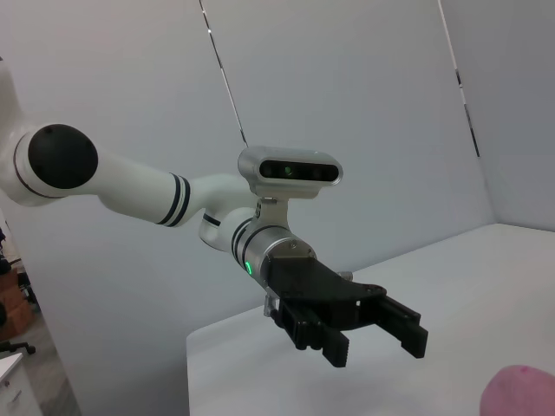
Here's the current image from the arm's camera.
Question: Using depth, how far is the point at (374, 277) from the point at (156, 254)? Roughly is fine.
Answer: They're about 368 mm apart.

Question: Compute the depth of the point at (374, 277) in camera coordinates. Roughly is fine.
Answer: It's roughly 874 mm from the lens.

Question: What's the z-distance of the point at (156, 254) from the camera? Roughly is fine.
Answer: The point at (156, 254) sits about 891 mm away.

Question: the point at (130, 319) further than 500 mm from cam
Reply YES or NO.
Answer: YES

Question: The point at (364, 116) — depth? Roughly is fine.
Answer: It's about 931 mm away.

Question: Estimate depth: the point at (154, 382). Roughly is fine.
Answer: I'd estimate 909 mm.

